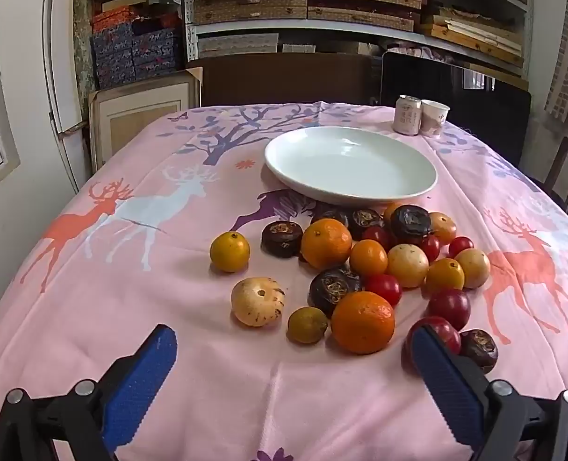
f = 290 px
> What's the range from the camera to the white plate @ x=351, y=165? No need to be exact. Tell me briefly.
0.44m.
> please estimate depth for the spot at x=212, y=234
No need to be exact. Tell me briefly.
Looks like 0.31m.
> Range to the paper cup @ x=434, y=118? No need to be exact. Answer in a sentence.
That's 0.58m.
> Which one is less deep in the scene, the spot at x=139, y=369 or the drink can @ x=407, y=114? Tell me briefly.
Closer: the spot at x=139, y=369
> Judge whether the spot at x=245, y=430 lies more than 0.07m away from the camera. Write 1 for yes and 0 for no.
1
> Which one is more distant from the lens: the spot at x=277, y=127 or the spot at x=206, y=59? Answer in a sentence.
It would be the spot at x=206, y=59.
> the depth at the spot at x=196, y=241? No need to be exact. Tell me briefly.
0.30m or so.
